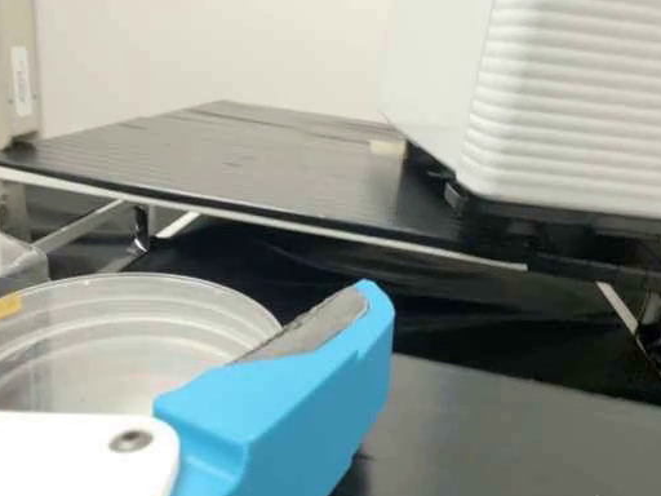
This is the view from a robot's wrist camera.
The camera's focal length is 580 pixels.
<question>Find the distance between pixel column 529, row 213 and the camera. Use m.</question>
<answer>0.335 m</answer>
<question>Can you tell if pixel column 79, row 258 is closer to the camera than pixel column 276, row 242?</question>
<answer>yes</answer>
<question>farther from camera: pixel column 640, row 417 than pixel column 489, row 13?</question>
<answer>no</answer>
<question>Which is closer to where the photo was taken from, pixel column 550, row 63 or pixel column 524, row 481?</question>
<answer>pixel column 524, row 481</answer>
